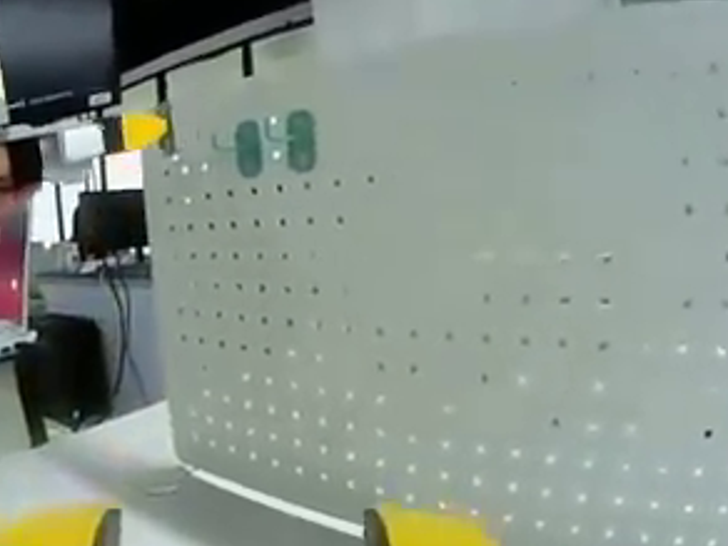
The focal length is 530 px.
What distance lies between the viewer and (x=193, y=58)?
3.955m

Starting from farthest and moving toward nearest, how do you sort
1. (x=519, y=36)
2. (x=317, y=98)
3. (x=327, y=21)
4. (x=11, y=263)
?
1. (x=327, y=21)
2. (x=11, y=263)
3. (x=317, y=98)
4. (x=519, y=36)

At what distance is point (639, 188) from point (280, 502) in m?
0.390

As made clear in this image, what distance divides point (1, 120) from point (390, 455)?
34.7cm

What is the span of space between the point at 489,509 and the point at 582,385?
0.112m

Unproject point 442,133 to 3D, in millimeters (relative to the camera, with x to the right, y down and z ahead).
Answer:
(52, -86, 323)

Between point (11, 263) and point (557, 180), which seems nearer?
point (557, 180)

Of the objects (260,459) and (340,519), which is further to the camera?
(260,459)

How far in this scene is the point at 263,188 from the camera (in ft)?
1.302

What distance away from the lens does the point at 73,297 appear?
2647 millimetres

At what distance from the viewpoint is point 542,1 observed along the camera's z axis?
94.38 inches

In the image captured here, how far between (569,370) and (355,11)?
2952 millimetres

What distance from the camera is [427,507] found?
36.7 centimetres

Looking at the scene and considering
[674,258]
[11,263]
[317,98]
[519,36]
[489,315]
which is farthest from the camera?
[11,263]

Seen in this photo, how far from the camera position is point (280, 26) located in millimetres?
3526

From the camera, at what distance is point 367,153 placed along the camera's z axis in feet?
1.150

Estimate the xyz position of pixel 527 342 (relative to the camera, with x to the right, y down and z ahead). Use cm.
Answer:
(10.4, 4.3, 31.9)

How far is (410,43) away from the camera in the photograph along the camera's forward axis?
0.321 metres

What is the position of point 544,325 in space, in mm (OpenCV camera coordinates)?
(112, 31, 310)

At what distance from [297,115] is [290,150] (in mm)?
27

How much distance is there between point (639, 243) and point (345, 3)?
9.807 feet

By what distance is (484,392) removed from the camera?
33.5 centimetres

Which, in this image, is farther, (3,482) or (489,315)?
(3,482)
